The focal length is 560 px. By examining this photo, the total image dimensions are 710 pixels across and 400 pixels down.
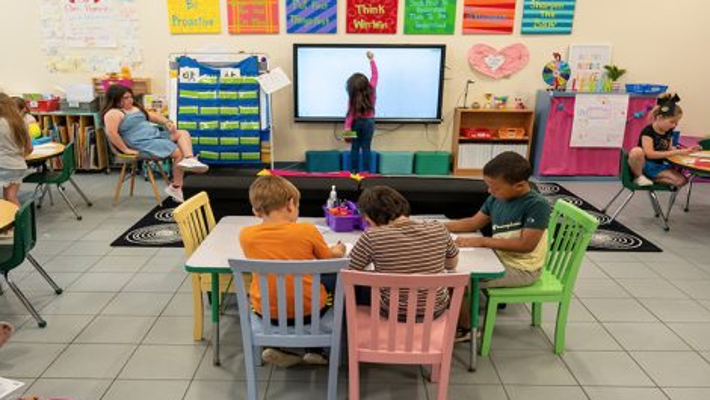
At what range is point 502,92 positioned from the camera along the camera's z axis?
7.69m

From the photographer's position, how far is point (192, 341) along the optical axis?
130 inches

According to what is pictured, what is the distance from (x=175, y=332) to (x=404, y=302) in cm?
161

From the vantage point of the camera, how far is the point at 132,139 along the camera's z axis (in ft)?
19.9

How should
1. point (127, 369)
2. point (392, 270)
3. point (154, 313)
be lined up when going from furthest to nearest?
point (154, 313), point (127, 369), point (392, 270)

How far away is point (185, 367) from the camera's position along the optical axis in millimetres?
3015

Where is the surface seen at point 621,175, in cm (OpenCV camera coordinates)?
(266, -22, 573)

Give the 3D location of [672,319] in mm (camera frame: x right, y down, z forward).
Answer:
(2095, 804, 3738)

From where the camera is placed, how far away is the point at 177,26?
24.1 feet

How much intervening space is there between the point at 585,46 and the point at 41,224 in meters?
6.90

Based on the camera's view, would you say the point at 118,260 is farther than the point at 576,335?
Yes

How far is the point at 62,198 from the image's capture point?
21.2 feet

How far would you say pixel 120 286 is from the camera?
407 cm

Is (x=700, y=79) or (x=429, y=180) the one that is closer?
(x=429, y=180)

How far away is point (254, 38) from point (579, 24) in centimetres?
426

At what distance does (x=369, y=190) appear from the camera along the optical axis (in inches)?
108

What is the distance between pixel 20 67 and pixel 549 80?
704 cm

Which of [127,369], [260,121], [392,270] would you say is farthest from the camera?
[260,121]

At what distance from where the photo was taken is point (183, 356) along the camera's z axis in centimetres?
312

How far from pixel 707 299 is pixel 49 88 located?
781 cm

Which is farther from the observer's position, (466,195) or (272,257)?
(466,195)

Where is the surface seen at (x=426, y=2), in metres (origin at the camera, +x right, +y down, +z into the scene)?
(0.90, -2.54, 7.41)

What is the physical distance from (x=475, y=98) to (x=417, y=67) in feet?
2.99
